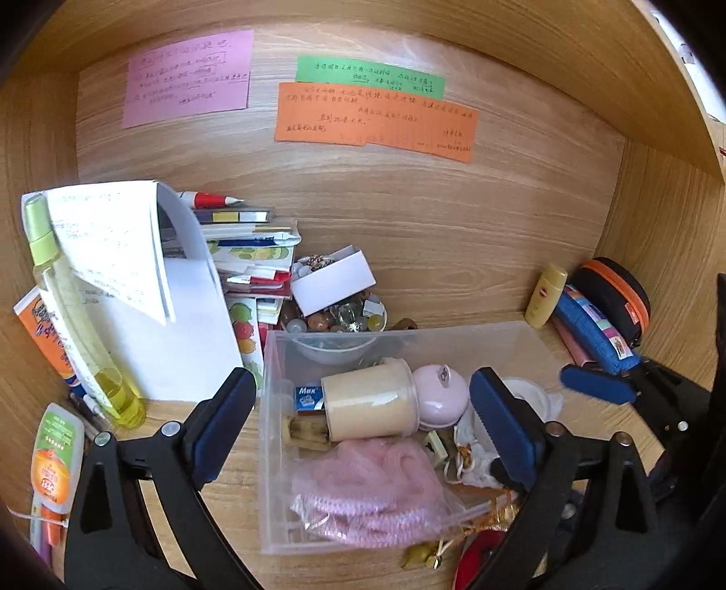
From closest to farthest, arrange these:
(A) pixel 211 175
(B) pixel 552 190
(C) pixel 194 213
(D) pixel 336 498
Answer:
(D) pixel 336 498 → (C) pixel 194 213 → (A) pixel 211 175 → (B) pixel 552 190

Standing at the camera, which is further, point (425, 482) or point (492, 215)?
point (492, 215)

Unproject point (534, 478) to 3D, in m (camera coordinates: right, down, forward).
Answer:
(0.047, 0.051, 0.054)

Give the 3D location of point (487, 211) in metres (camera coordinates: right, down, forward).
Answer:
(0.152, -0.103, 0.310)

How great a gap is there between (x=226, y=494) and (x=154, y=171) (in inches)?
12.20

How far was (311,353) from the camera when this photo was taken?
23.9cm

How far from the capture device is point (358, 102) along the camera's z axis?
22.0 cm

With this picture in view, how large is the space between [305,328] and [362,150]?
0.591 ft

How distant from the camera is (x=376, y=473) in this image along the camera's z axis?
0.125m

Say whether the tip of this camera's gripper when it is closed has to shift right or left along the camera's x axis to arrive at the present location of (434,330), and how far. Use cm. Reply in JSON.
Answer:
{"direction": "right", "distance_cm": 6.2}

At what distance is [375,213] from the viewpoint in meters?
0.290

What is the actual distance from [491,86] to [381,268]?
255 millimetres

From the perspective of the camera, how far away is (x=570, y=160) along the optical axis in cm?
28.1

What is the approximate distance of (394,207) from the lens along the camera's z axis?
29.0cm

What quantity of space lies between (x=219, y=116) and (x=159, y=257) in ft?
0.636

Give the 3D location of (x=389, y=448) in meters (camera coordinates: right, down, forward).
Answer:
(0.017, 0.105, 0.169)

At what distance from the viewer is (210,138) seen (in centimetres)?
21.0

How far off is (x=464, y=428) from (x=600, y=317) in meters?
0.284

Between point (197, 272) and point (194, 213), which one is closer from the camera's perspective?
point (197, 272)

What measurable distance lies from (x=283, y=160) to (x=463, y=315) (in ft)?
1.027

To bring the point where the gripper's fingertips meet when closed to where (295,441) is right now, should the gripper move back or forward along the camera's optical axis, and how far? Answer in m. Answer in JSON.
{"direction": "forward", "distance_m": 0.051}

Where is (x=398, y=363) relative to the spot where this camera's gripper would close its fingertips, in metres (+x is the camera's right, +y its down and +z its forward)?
(0.026, 0.018, 0.078)

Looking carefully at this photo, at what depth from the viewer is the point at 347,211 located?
0.929 feet

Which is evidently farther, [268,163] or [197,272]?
[268,163]

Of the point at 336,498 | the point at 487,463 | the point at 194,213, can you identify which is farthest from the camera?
the point at 194,213

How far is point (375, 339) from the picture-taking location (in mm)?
233

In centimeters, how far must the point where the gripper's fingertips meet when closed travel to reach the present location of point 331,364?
13.2
